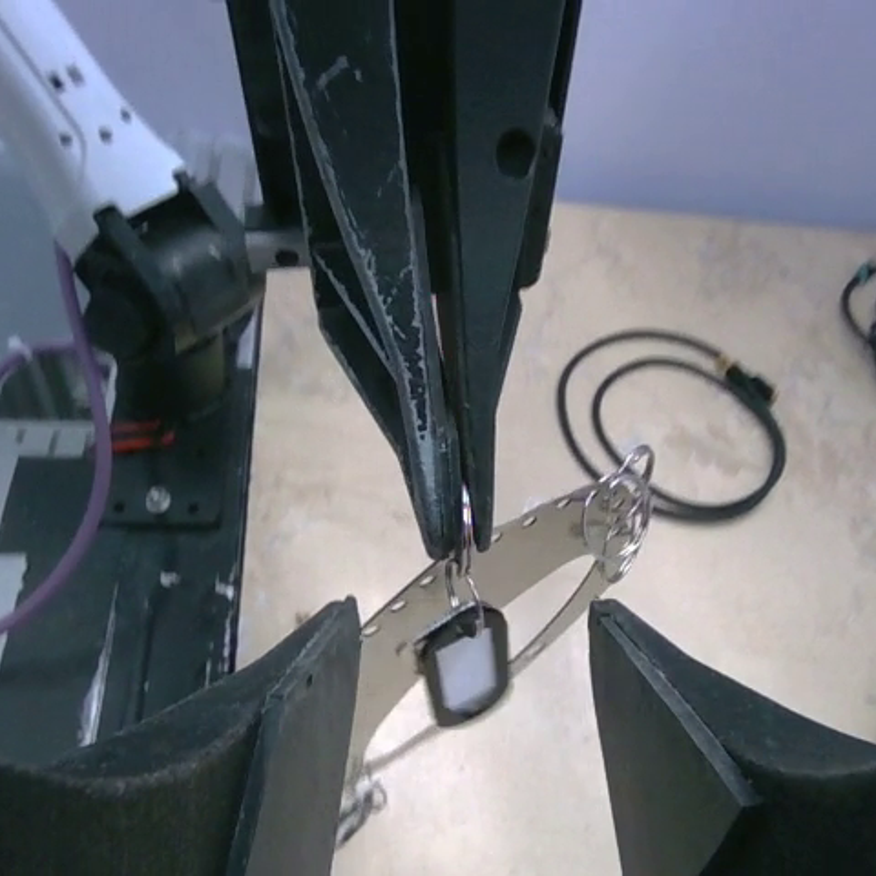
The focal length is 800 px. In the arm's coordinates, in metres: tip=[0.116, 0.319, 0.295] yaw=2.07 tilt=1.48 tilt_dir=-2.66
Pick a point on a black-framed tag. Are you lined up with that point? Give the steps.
Black-framed tag: pixel (462, 648)
Spot straight below the gripper: (447, 663)
Gap right in the image ≈ 0.003 m
Gap up in the image ≈ 0.004 m
Image right, in the arm's axes = (cos(yaw), sin(yaw)) = (cos(2.07), sin(2.07)) = (-0.479, 0.878)
Image up, in the arm's axes = (-sin(yaw), cos(yaw)) = (-0.878, -0.479)
Move = gap right · image right + gap up · image up = 0.003 · (-0.479, 0.878) + 0.004 · (-0.878, -0.479) = (-0.005, 0.001) m
Goal = tip + move = (0.116, 0.319) + (-0.005, 0.001) = (0.111, 0.320) m
Distance to move = √((-0.005)² + 0.001²) = 0.005 m
Lined up (within 0.02 m)? 0.005 < 0.02, so yes
